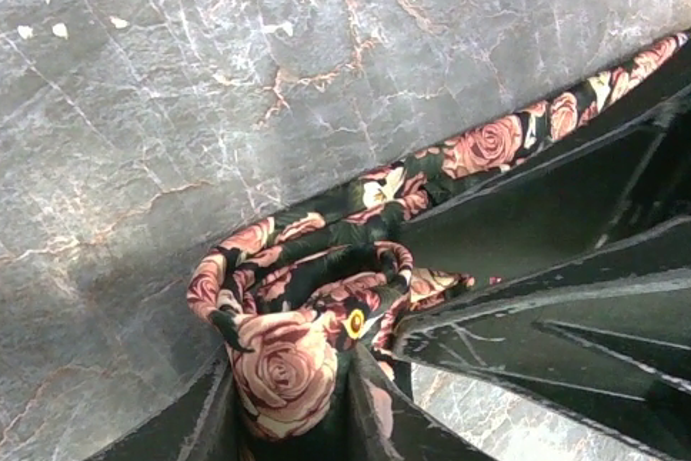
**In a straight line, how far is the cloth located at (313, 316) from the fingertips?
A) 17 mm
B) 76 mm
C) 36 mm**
C)

